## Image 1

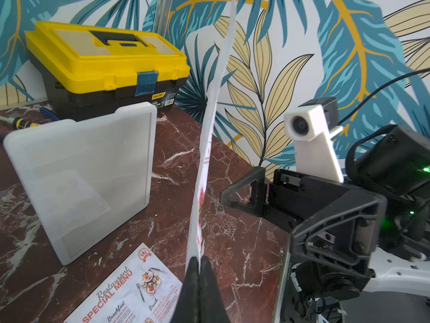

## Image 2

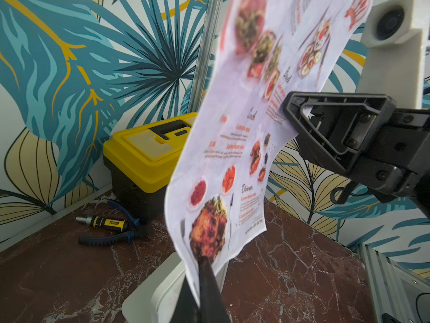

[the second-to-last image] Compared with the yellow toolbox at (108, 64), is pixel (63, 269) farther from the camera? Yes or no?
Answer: No
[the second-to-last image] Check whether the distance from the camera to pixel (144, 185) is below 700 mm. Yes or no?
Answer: Yes
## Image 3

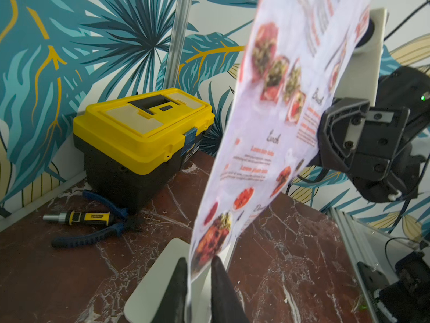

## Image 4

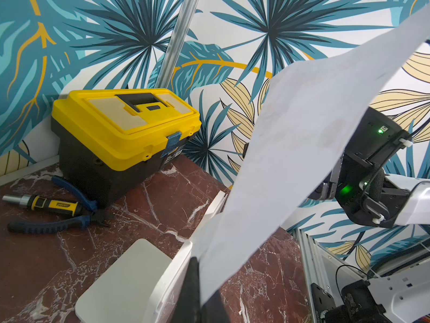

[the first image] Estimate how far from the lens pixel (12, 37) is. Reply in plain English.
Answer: Approximately 346 mm.
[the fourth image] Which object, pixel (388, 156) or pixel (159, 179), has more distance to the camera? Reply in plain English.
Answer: Pixel (159, 179) is further.
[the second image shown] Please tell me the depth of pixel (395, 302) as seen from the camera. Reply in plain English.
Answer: About 516 mm from the camera.
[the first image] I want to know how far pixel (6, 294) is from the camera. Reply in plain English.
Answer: Looks like 217 mm.
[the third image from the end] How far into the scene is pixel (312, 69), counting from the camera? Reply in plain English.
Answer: About 157 mm.
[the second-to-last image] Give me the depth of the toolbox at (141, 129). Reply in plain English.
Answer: Somewhere near 322 mm.
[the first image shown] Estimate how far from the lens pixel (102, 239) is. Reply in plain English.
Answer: It's 310 mm away.
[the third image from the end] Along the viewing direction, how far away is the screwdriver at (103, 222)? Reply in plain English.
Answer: Approximately 394 mm.
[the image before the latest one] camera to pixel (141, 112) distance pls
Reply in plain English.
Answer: Approximately 373 mm.
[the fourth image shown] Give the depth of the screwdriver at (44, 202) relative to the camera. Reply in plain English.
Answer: It's 295 mm away.
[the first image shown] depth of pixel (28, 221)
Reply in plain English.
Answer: Close to 273 mm.
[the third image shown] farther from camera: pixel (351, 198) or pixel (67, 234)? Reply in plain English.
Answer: I'd go with pixel (351, 198).
